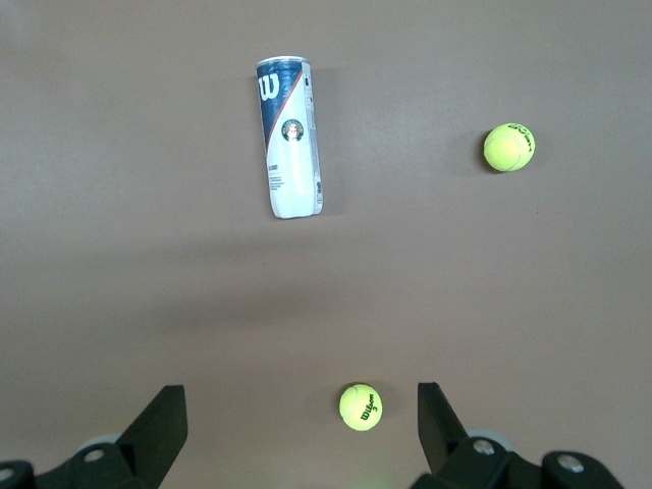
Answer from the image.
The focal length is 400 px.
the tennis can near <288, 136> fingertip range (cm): 41.2
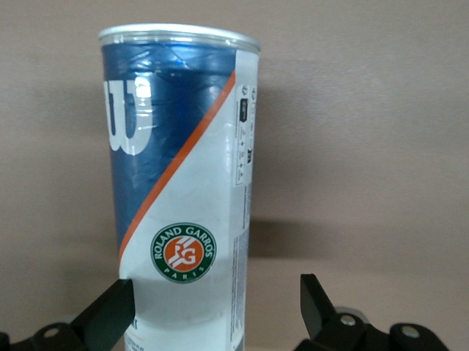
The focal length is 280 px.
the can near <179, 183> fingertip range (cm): 7.4
